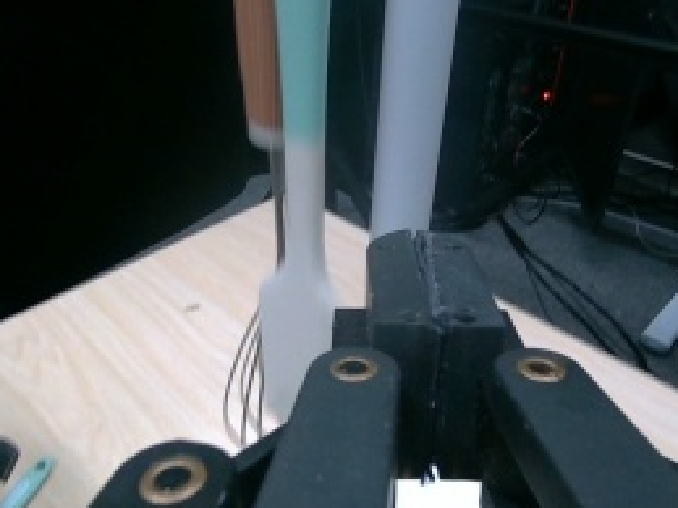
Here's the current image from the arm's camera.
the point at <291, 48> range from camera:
0.121 m
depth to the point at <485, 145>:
1.775 m
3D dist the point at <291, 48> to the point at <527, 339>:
0.456 m
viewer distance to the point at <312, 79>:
0.125 m
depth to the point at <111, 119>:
1.351 m
